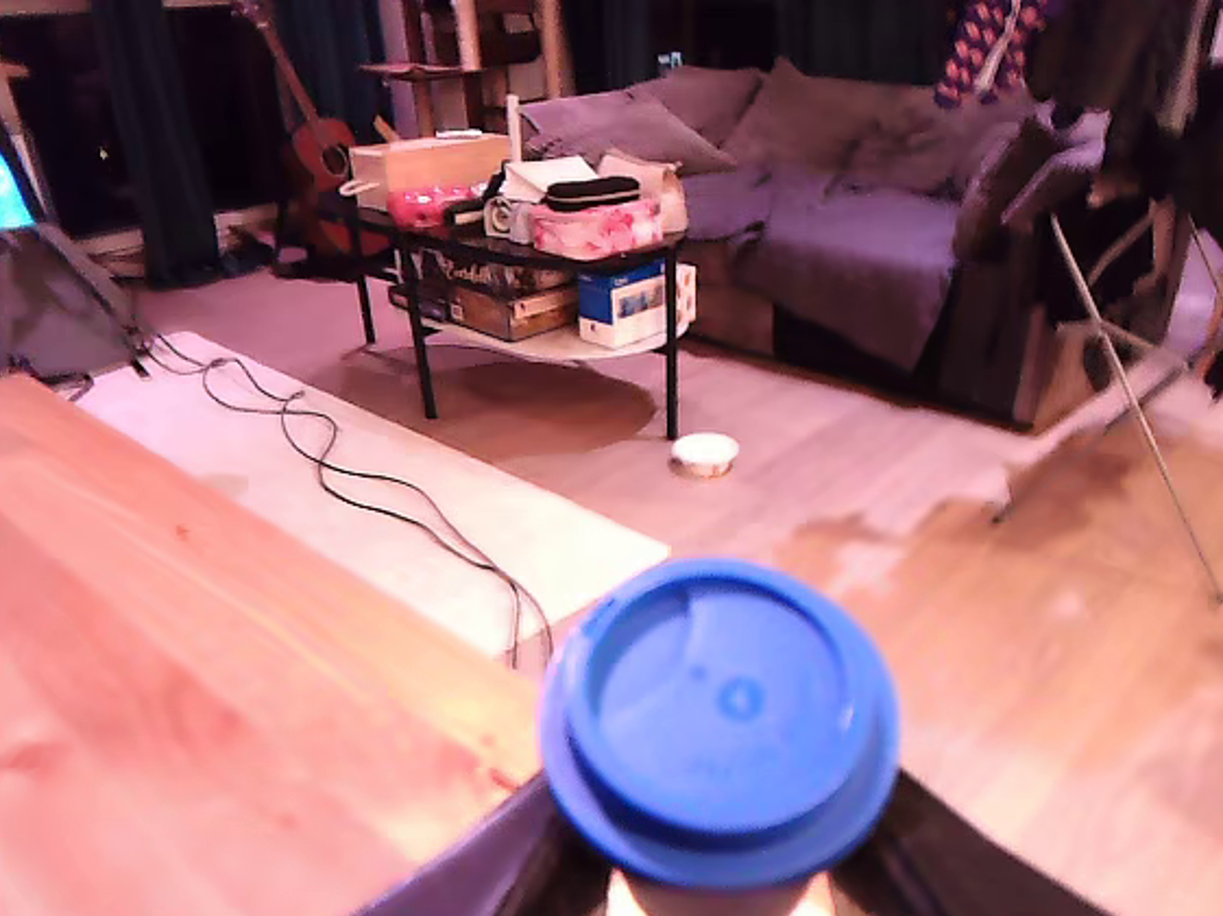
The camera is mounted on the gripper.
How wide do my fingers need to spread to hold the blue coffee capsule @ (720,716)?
Roughly 3.6 centimetres.
